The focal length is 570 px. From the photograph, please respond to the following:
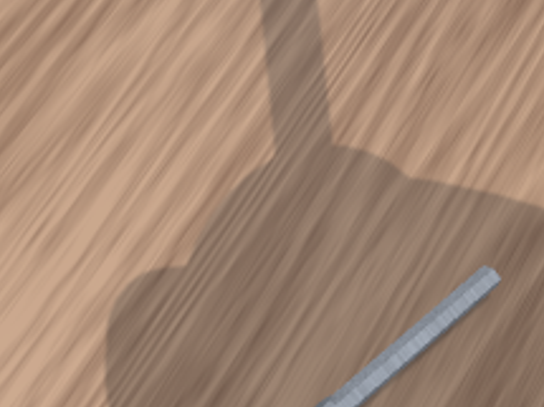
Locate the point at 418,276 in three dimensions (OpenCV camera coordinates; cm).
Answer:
(4.5, 2.3, 17.2)

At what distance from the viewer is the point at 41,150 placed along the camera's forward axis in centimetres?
16.1

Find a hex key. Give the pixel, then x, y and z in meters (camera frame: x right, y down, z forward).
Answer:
(388, 367), at (0.033, 0.047, 0.157)

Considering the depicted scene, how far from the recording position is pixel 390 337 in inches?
6.52

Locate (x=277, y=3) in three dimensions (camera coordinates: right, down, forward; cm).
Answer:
(0.2, -6.0, 18.5)

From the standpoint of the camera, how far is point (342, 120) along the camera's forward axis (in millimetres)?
180

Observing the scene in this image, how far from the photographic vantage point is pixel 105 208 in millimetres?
160

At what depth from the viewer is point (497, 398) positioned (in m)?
0.17

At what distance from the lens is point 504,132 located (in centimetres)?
18.9

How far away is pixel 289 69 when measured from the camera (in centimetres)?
18.0

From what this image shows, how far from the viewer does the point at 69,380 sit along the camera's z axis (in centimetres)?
14.7
